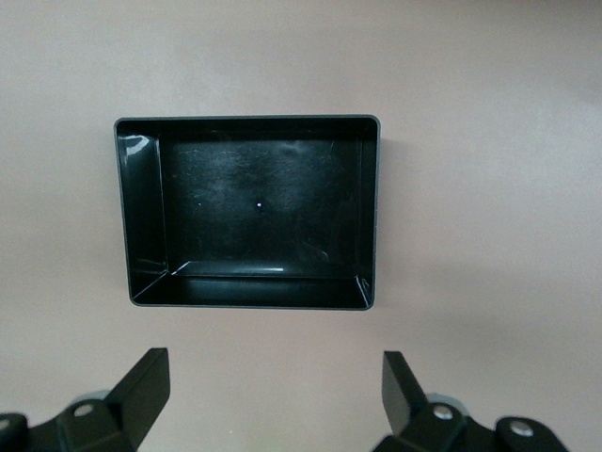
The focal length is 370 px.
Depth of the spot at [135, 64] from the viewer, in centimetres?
approx. 52.1 cm
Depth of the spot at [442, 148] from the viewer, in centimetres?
approx. 51.7 cm
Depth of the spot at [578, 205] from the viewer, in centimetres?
approx. 51.9 cm
